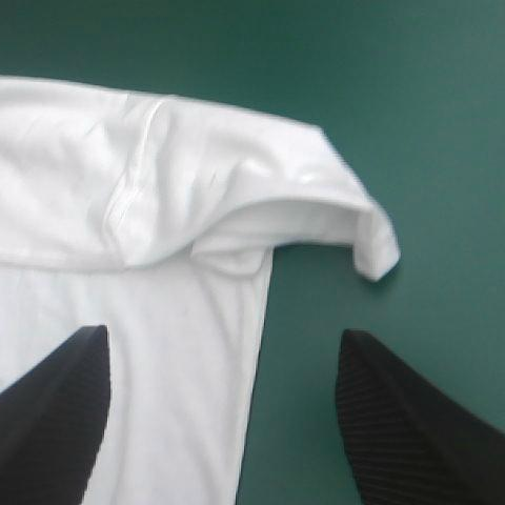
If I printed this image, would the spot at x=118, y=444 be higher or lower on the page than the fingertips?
Lower
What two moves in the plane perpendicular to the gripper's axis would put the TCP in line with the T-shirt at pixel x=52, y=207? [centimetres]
Left 10.9 centimetres / down 3.3 centimetres
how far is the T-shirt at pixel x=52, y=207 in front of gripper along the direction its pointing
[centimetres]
21.5 centimetres
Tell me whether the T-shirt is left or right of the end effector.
Left
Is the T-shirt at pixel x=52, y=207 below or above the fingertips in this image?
Above
